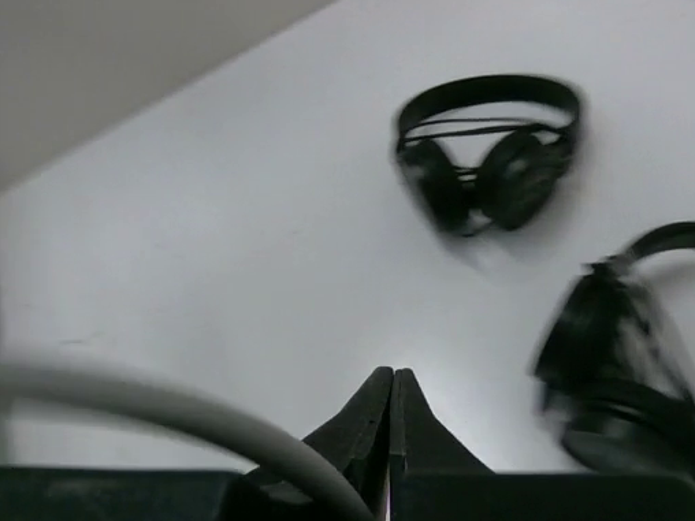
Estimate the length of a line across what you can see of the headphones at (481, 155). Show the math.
True size ~ 12.6 cm
Edges: (396, 155), (572, 155)
Size in the image = 572 - 396 = 176 px
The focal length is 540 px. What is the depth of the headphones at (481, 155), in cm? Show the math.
Depth = focal length * true size / size in the image = 540 * 12.6 / 176 = 38.7 cm
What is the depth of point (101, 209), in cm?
53.1
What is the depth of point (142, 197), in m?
0.525
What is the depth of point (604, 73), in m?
0.464
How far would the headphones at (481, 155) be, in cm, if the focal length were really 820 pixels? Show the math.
Depth = focal length * true size / size in the image = 820 * 12.6 / 176 = 58.7 cm
